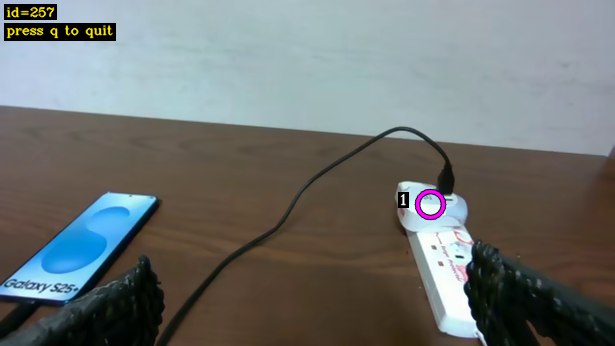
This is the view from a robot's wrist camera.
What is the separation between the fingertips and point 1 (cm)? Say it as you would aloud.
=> twenty-seven centimetres
